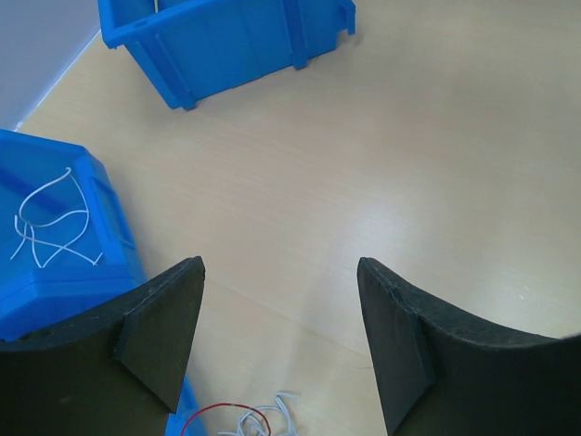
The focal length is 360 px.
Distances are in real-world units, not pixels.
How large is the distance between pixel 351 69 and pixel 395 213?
7.14 inches

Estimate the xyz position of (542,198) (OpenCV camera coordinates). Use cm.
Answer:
(22.1, -1.8, 31.3)

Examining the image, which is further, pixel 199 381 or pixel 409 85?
pixel 409 85

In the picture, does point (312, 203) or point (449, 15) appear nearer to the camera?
point (312, 203)

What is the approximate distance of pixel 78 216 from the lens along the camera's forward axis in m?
0.377

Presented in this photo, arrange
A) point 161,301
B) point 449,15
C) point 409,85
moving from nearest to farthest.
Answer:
point 161,301, point 409,85, point 449,15

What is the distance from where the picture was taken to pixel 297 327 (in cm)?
30.2

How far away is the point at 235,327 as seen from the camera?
310mm

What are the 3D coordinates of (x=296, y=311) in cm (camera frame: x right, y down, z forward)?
(0.5, 7.9, 30.8)

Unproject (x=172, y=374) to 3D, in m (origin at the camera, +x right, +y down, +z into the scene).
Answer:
(-0.036, 0.048, 0.111)

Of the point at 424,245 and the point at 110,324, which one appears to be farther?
the point at 424,245

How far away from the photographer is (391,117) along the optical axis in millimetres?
371

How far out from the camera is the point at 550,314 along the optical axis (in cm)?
27.6

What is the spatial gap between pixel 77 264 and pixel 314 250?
0.232m

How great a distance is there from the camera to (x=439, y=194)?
1.082ft

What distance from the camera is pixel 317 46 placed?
407 millimetres

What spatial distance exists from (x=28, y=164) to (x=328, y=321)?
0.296 metres

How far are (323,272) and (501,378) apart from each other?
10.63 inches

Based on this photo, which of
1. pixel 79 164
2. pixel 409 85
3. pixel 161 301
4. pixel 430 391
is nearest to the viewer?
pixel 430 391

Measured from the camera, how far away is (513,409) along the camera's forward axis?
0.162ft

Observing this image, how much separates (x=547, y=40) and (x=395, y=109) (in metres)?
0.178

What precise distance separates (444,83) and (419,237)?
17.6cm

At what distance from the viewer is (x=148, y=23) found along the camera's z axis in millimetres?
321
